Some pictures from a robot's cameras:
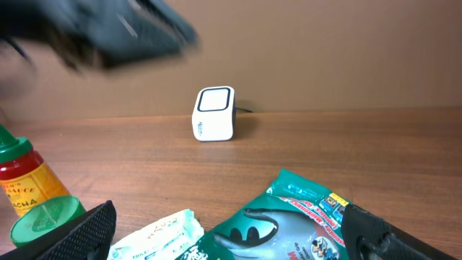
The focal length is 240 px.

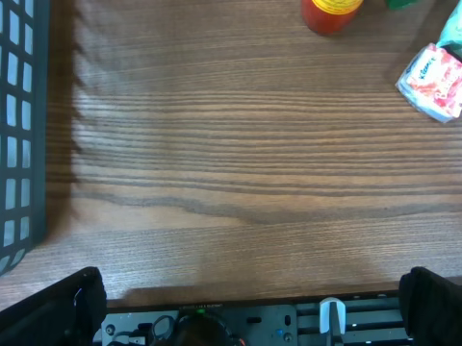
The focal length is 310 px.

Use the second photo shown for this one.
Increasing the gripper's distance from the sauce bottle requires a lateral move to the left.
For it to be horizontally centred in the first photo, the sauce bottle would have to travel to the right.
